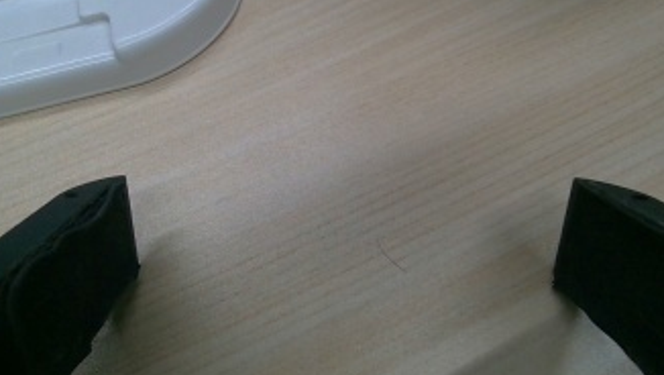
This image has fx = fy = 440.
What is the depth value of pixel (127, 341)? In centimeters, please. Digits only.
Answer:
9.5
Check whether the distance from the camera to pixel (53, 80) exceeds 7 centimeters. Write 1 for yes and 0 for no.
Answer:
1
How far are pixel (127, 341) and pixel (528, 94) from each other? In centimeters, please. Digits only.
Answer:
12.0
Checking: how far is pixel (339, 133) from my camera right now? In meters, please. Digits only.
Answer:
0.118
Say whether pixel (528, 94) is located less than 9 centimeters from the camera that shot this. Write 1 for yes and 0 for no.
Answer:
0
